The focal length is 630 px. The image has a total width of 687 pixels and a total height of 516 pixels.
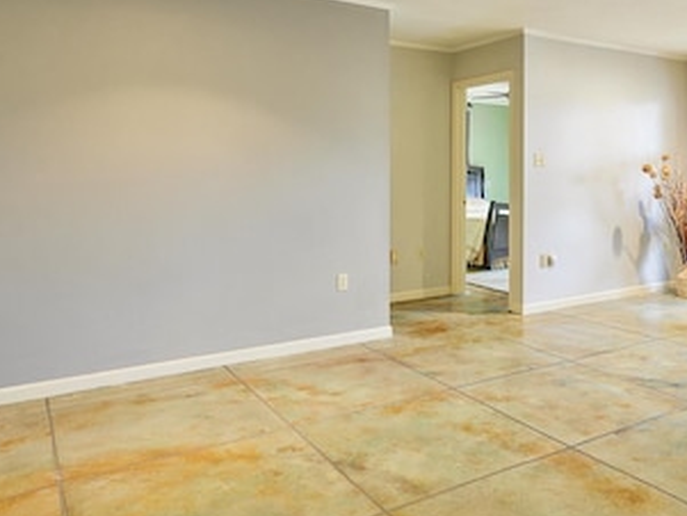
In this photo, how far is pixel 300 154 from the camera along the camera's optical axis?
14.1ft

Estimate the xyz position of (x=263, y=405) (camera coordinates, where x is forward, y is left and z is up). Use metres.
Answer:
(3.53, 0.36, -0.73)

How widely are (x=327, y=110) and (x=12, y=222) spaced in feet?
6.13

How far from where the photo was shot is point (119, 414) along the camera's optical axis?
355 cm

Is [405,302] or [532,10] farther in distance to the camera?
[405,302]

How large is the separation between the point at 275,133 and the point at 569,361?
2.39 metres

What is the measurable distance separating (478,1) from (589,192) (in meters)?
2.19

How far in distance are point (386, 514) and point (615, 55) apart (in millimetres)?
4749

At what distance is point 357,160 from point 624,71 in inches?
115

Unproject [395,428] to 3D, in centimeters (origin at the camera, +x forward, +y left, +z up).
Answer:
(311, -28, -78)

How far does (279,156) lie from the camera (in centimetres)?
424

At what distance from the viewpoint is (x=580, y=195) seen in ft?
17.7

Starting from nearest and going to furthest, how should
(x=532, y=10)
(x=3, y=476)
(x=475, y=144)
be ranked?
(x=3, y=476), (x=532, y=10), (x=475, y=144)

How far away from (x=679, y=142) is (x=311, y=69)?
3991 millimetres

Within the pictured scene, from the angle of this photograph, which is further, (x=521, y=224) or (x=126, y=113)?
(x=521, y=224)

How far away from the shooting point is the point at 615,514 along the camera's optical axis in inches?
86.5

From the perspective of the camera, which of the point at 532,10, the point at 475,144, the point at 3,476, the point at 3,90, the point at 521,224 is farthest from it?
the point at 475,144

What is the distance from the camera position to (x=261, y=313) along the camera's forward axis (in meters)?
4.34

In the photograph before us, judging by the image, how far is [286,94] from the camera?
421cm

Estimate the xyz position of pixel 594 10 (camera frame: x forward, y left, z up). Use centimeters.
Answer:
(423, -184, 183)

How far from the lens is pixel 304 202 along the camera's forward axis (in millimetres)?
4372

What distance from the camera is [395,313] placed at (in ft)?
18.0

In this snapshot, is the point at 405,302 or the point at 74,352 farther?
the point at 405,302
